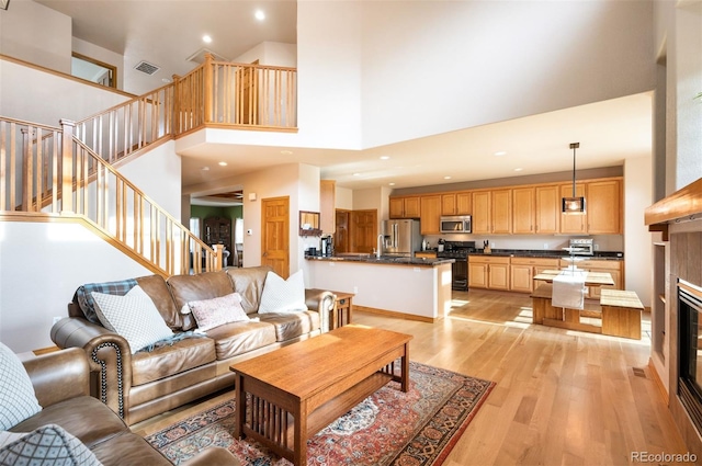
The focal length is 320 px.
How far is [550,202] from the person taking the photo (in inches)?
256

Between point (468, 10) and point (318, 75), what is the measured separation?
82.6 inches

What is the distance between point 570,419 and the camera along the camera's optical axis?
86.4 inches

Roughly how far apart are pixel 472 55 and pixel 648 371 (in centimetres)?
373

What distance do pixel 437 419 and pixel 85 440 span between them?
194cm

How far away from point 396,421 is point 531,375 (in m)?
1.49

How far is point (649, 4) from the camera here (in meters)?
2.87

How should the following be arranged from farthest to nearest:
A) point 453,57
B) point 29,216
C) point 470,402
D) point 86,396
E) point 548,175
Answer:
point 548,175 → point 453,57 → point 29,216 → point 470,402 → point 86,396

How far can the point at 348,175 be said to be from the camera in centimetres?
705

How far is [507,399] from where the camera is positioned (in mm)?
2455

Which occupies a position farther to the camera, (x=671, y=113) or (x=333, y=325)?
(x=333, y=325)

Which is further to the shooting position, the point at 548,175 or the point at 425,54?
the point at 548,175

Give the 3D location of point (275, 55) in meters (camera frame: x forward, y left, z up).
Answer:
(6.12, 1.43, 3.39)

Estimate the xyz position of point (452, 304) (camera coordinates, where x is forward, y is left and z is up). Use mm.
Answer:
(5891, -1864, -1310)

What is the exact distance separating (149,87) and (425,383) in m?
8.49

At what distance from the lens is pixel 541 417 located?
2.22 meters

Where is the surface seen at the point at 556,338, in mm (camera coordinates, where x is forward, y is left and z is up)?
(3920, -2515, -1288)

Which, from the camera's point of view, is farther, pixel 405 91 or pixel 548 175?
pixel 548 175

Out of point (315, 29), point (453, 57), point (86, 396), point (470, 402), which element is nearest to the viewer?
point (86, 396)

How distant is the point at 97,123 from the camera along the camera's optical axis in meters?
5.18

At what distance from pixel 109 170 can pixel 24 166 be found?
732 millimetres

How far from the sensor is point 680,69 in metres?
2.29

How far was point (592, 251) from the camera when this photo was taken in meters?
6.34
